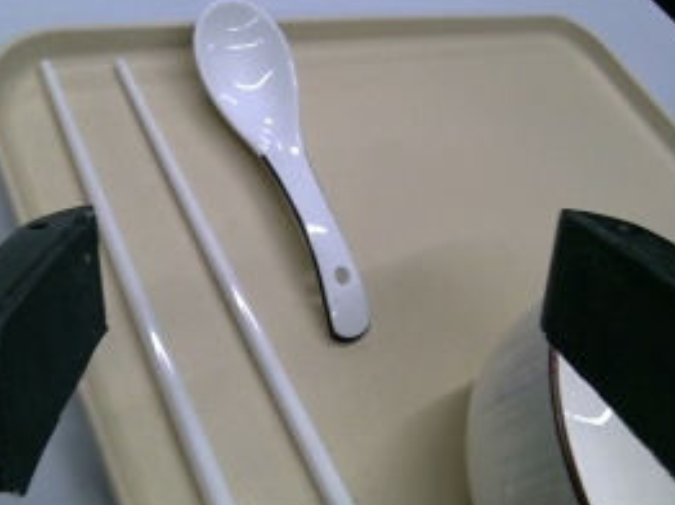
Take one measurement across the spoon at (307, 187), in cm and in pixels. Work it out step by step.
Physical size: about 12.7 cm
Edge pixels: (216, 4), (367, 306)
Apparent size = sqrt((367 - 216)^2 + (306 - 4)^2) = 338 px
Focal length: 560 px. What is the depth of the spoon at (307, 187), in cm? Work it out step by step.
Distance from the camera = focal length * physical size / apparent size = 560 * 12.7 / 338 = 21.0 cm
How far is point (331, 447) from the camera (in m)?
0.164
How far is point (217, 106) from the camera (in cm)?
20.6
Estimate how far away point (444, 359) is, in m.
0.198
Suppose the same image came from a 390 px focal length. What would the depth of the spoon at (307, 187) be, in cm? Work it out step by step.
Distance from the camera = focal length * physical size / apparent size = 390 * 12.7 / 338 = 14.7 cm
